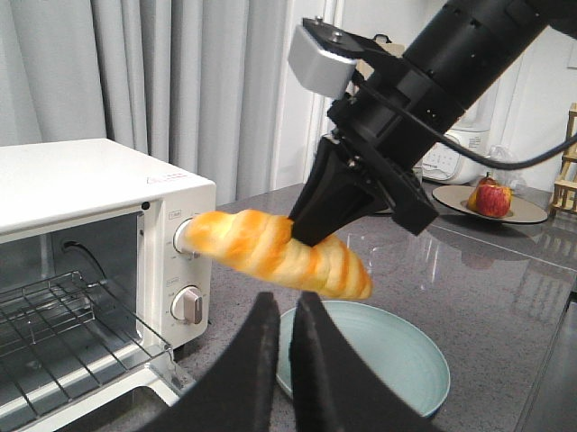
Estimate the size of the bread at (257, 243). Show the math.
Physical size ≈ 13.8 cm
Edges: (189, 223), (368, 275)
Apparent size = √((368 - 189)² + (275 - 223)²) = 186 px
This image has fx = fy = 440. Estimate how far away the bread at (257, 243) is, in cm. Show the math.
Distance from the camera = focal length · physical size / apparent size = 440 · 13.8 / 186 = 32.6 cm
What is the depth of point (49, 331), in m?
0.446
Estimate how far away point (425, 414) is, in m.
0.433
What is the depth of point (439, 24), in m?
0.260
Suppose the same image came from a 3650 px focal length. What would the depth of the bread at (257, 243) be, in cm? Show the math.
Distance from the camera = focal length · physical size / apparent size = 3650 · 13.8 / 186 = 270.8 cm
